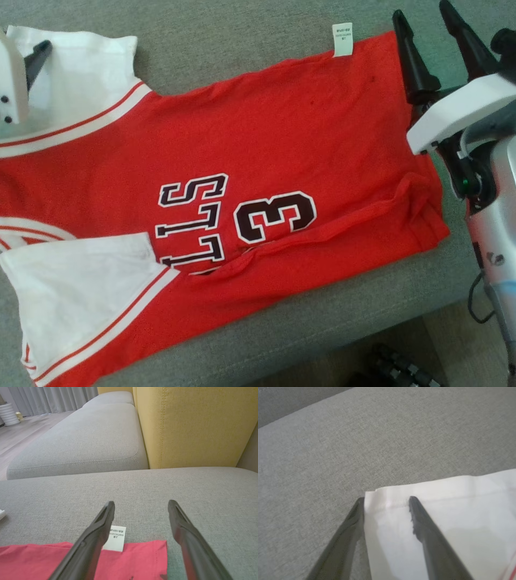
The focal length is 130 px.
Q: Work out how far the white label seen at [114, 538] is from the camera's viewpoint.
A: 17.0 cm
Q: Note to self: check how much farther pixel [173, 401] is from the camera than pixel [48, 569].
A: 17.5 cm
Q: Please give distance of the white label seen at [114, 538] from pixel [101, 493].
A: 12.3 cm
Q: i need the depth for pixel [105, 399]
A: 160.8 cm
